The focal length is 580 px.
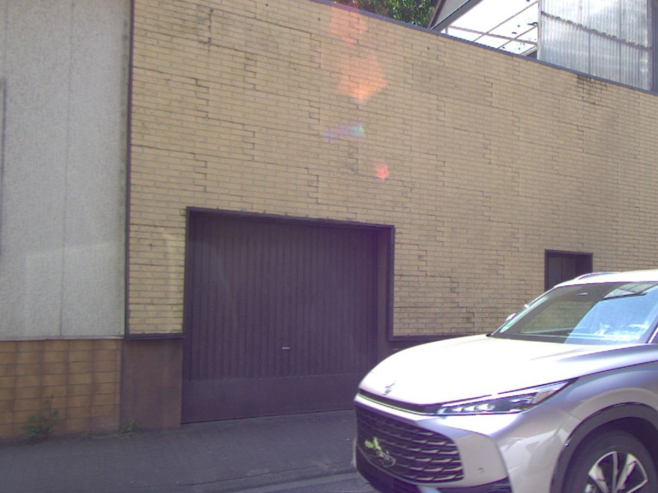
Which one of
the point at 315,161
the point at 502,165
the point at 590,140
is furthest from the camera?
the point at 590,140

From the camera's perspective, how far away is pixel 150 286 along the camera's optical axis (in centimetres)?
594

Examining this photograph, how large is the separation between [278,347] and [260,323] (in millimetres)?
346

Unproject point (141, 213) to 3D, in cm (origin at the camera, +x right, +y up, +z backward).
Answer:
(-178, 30, -591)

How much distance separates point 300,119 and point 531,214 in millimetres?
3421

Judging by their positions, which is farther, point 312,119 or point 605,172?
point 605,172

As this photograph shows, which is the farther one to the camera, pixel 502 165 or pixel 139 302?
pixel 502 165

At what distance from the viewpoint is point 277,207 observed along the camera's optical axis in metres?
6.46

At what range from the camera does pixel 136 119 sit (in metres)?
5.93

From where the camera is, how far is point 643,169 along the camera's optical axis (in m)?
8.68

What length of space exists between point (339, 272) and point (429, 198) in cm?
143

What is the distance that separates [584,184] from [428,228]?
2.83m

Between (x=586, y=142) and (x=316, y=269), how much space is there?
447 cm

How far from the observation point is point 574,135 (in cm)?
819

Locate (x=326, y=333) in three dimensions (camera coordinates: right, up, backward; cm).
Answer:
(-2, -99, -692)

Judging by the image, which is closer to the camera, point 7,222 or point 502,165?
point 7,222

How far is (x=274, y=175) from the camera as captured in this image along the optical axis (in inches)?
255

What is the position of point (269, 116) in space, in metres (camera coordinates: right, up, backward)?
(-0.62, 1.34, -6.47)

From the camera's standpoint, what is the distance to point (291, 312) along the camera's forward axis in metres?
6.80

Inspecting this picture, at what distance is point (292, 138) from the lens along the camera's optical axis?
6.55m

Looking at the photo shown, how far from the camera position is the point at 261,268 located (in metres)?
6.71

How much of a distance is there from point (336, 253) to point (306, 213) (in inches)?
27.9

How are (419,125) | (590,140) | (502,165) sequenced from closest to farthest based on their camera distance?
1. (419,125)
2. (502,165)
3. (590,140)
